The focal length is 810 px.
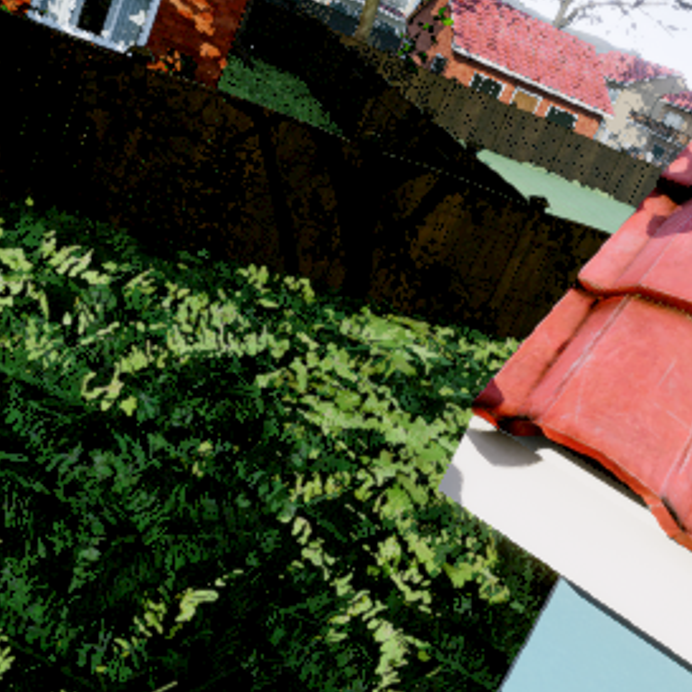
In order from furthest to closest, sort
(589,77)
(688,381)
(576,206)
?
(589,77), (576,206), (688,381)

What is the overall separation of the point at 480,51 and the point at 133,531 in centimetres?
3858

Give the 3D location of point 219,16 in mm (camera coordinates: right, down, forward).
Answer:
(-2424, -6468, 15466)

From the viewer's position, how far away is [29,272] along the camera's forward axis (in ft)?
31.7

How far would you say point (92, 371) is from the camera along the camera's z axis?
28.0 ft

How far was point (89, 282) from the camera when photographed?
10.0 m

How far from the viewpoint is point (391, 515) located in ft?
26.0

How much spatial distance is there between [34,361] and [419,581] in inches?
161

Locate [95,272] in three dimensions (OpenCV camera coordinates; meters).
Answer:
(-2.88, -0.95, 10.04)

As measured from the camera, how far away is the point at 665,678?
2.32 meters

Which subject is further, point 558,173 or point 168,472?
point 558,173

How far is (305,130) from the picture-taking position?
11.4m

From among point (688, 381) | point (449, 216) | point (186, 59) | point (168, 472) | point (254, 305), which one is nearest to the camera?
point (688, 381)

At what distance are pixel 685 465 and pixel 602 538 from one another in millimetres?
232

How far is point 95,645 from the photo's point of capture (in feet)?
18.3

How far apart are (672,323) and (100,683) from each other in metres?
5.15

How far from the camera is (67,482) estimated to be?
271 inches

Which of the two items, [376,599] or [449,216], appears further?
[449,216]

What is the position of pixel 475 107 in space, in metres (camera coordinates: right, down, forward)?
(5.99, -11.04, 35.64)

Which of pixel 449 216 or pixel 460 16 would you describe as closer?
pixel 449 216

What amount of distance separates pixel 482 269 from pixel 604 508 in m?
11.6

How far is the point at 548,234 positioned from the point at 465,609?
7122mm

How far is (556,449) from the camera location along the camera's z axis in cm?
173
